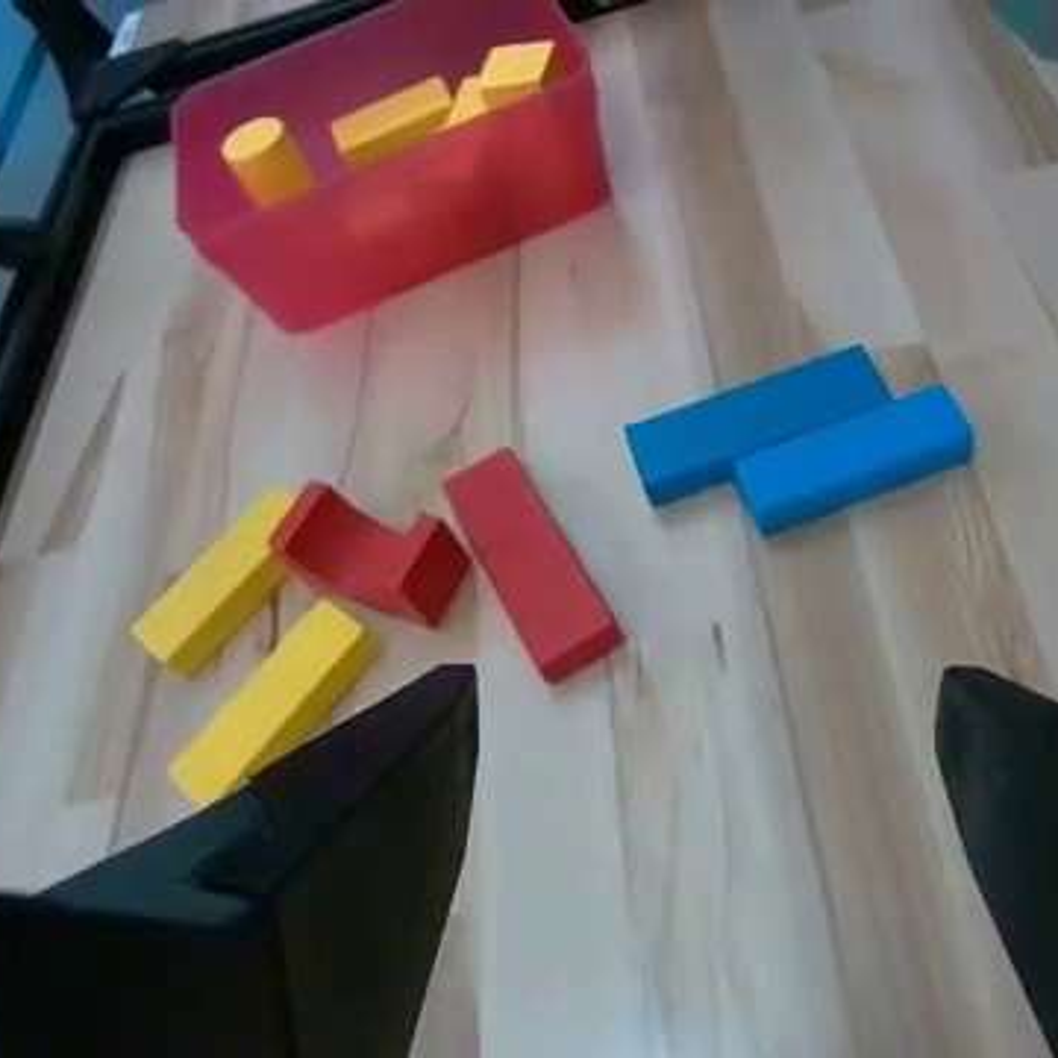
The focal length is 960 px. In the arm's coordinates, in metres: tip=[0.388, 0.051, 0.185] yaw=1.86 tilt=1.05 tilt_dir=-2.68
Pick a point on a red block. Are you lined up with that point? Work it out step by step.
Red block: at (545, 592)
Spot straight below the gripper: (868, 1023)
Gap right in the image ≈ -0.082 m
Gap up in the image ≈ 0.131 m
Image right, in the arm's axes = (cos(yaw), sin(yaw)) = (cos(1.86), sin(1.86)) = (-0.285, 0.958)
Image up, in the arm's axes = (-sin(yaw), cos(yaw)) = (-0.958, -0.285)
Move = gap right · image right + gap up · image up = -0.082 · (-0.285, 0.958) + 0.131 · (-0.958, -0.285) = (-0.102, -0.116) m
Goal = tip + move = (0.388, 0.051) + (-0.102, -0.116) = (0.286, -0.065) m
Length of the move = √((-0.102)² + (-0.116)²) = 0.154 m
Lined up (within 0.02 m)? 0.154 ≥ 0.02, so no
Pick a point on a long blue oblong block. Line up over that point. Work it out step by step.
Long blue oblong block: at (833, 468)
Spot straight below the gripper: (868, 1023)
Gap right in the image ≈ 0.017 m (measured in the arm's xy plane; from this camera angle, the point appears left of the landing spot)
Gap up in the image ≈ 0.161 m
Image right, in the arm's axes = (cos(yaw), sin(yaw)) = (cos(1.86), sin(1.86)) = (-0.285, 0.958)
Image up, in the arm's axes = (-sin(yaw), cos(yaw)) = (-0.958, -0.285)
Move = gap right · image right + gap up · image up = 0.017 · (-0.285, 0.958) + 0.161 · (-0.958, -0.285) = (-0.159, -0.030) m
Goal = tip + move = (0.388, 0.051) + (-0.159, -0.030) = (0.229, 0.021) m
Length of the move = √((-0.159)² + (-0.030)²) = 0.162 m
Lined up to begin with (within 0.02 m)? 0.162 ≥ 0.02, so no
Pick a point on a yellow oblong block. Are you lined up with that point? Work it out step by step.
Yellow oblong block: at (277, 709)
Spot straight below the gripper: (868, 1023)
Gap right in the image ≈ -0.173 m
Gap up in the image ≈ 0.099 m
Image right, in the arm's axes = (cos(yaw), sin(yaw)) = (cos(1.86), sin(1.86)) = (-0.285, 0.958)
Image up, in the arm's axes = (-sin(yaw), cos(yaw)) = (-0.958, -0.285)
Move = gap right · image right + gap up · image up = -0.173 · (-0.285, 0.958) + 0.099 · (-0.958, -0.285) = (-0.046, -0.194) m
Goal = tip + move = (0.388, 0.051) + (-0.046, -0.194) = (0.342, -0.143) m
Length of the move = √((-0.046)² + (-0.194)²) = 0.199 m
Lined up (within 0.02 m)? 0.199 ≥ 0.02, so no
